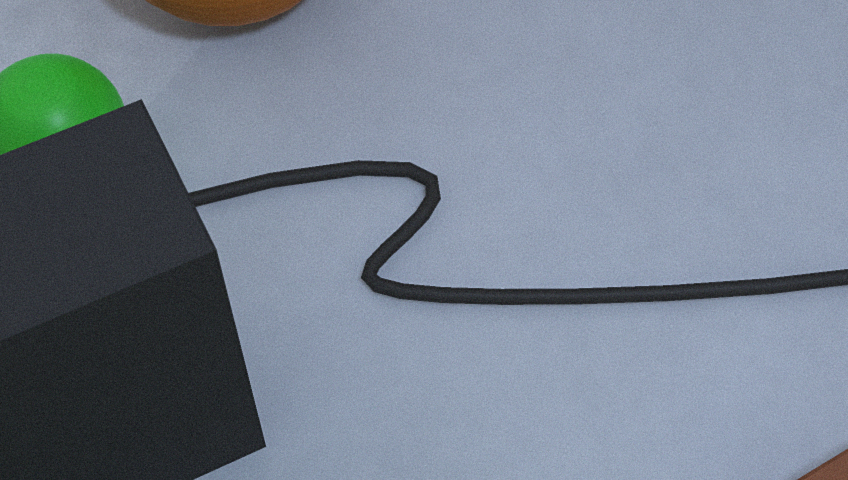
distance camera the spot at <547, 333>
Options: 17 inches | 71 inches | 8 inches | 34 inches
17 inches
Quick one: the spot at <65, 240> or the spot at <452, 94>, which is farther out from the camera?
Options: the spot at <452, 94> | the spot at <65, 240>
the spot at <452, 94>
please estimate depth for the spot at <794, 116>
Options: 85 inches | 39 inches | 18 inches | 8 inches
18 inches
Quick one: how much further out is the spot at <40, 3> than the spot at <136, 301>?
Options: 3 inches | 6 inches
6 inches
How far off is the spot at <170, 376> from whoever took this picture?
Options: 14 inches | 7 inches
14 inches
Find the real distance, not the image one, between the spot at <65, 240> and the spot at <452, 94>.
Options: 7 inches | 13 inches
7 inches
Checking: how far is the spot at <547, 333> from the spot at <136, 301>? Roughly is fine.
5 inches
